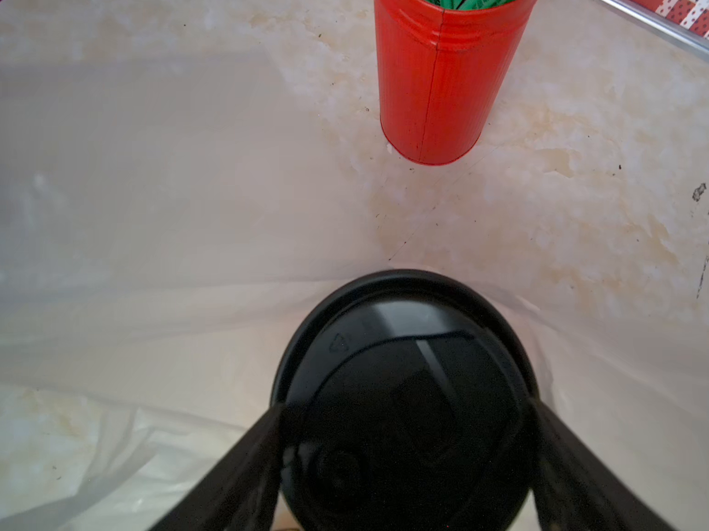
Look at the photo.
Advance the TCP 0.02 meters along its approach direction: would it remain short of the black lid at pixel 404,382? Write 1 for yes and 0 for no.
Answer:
0
